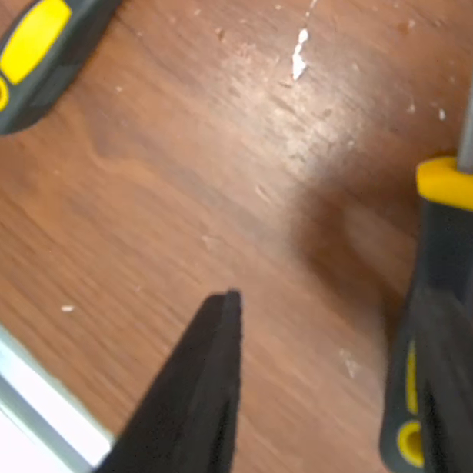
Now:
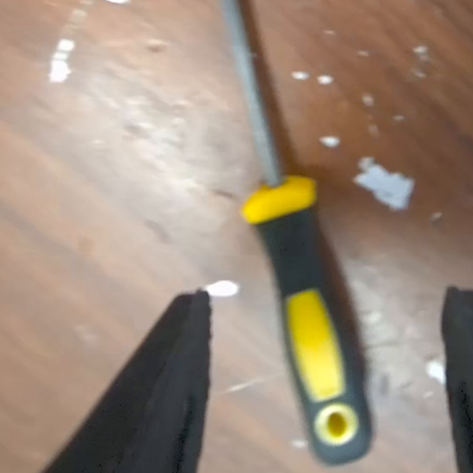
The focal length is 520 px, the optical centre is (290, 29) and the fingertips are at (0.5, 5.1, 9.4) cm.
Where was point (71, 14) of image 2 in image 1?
[308, 0]
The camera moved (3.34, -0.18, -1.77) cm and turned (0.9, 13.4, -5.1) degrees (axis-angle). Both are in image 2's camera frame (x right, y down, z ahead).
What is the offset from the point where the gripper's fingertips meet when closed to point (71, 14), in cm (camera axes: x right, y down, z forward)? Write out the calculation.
In image 1: (308, 0)
Lens distortion: small
Without the rotation = (308, 0) rotated by (-0.9, -13.4, 5.1) degrees = (187, 4)
Shift in x = 187 - 71 = 116 px
Pixels from centre = 187 - 290 = -103 px
Depth = (focal length * move right - pixels from centre * move ahead) / shift = (520 * 3.34 - (-103) * (-1.77)) / 116 = (1736.8 - 182.31) / 116 = 1554.49 / 116 = 13.4 cm
Right of the camera = (x - centre x) * depth / focal length = (71 - 290) * 13.4 / 520 = -5.6 cm
Down from the camera = (y - centre y) * depth / focal length = (14 - 29) * 13.4 / 520 = -0.4 cm
From the fingertips = (right, down, depth) - fingertips = (-5.6, -0.4, 13.4) - (0.5, 5.1, 9.4) = (-6.1, -5.5, 4.0) cm
Between the fingers? no
